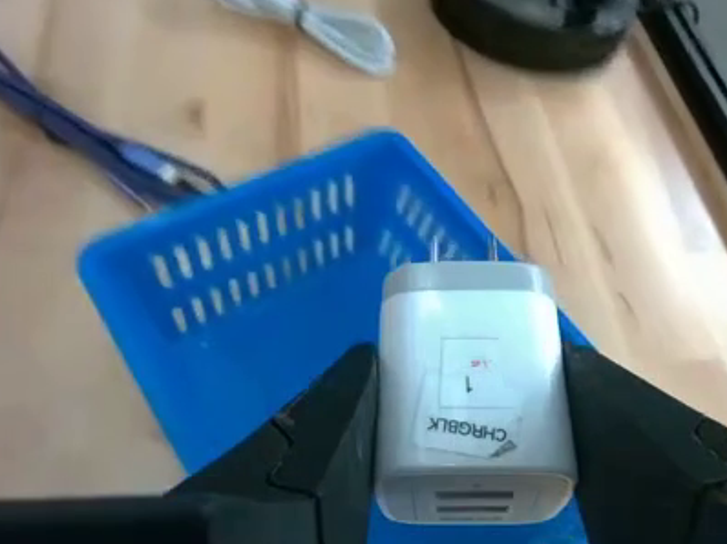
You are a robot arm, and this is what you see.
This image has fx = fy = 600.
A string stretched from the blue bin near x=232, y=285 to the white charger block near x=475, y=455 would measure 0.15 meters.
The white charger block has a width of 0.03 meters.
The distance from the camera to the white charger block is 0.08 meters.
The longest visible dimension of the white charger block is 0.04 meters.
